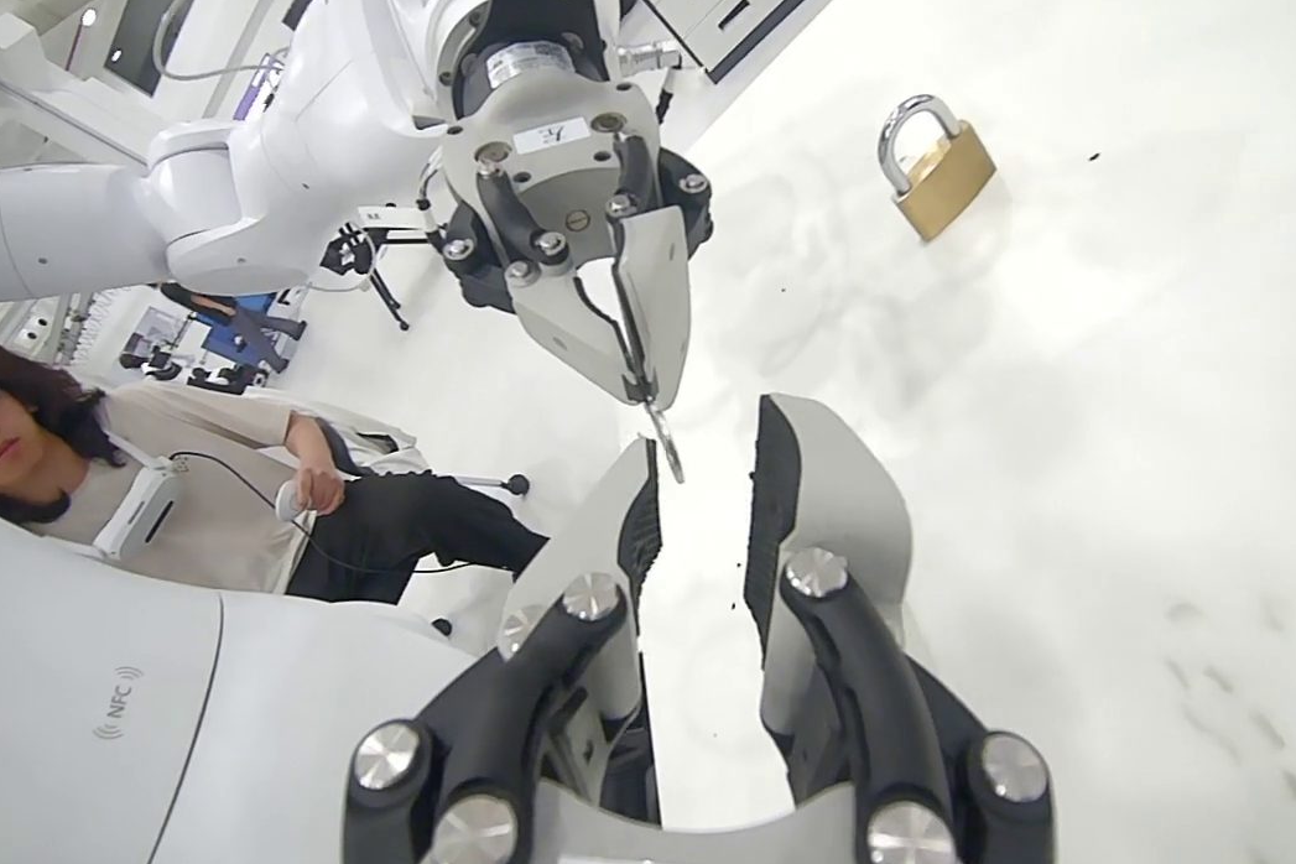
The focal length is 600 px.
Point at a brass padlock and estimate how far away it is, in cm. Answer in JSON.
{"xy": [948, 177], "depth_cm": 26.5}
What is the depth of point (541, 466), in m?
1.934
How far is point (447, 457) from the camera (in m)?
2.548
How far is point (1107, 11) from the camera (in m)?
0.255
